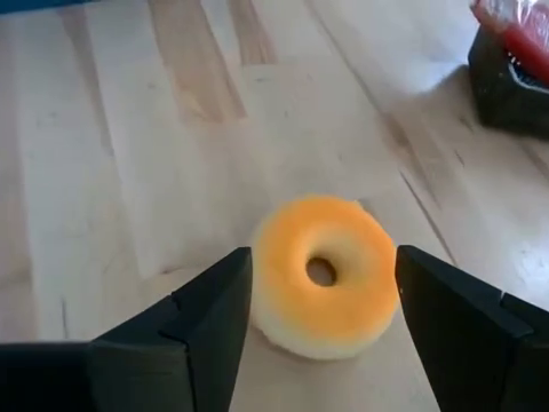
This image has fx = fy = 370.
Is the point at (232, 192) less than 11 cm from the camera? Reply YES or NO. NO
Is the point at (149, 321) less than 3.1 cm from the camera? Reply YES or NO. NO
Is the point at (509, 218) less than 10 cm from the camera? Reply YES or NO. NO
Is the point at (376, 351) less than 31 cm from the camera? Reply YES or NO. YES
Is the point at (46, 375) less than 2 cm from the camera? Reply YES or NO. NO
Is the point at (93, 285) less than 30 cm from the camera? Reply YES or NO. YES
